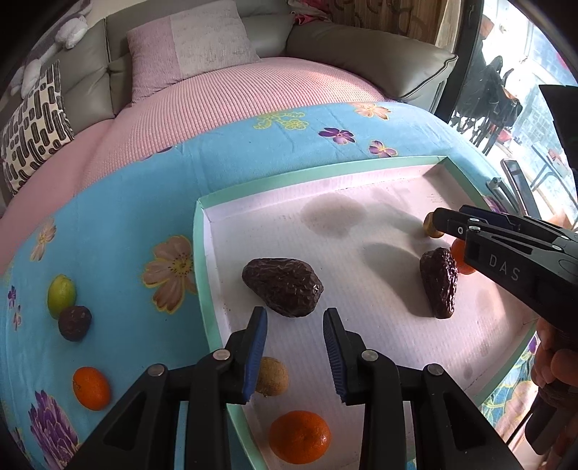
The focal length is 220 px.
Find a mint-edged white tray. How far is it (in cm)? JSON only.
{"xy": [352, 219], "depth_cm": 19.1}
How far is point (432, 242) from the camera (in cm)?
18.2
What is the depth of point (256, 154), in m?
0.24
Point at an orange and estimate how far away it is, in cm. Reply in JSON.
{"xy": [300, 436], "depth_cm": 9.0}
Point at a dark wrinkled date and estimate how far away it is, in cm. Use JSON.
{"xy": [288, 284], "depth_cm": 13.2}
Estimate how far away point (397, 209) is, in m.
0.20
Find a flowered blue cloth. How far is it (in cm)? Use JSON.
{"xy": [121, 239], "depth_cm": 18.4}
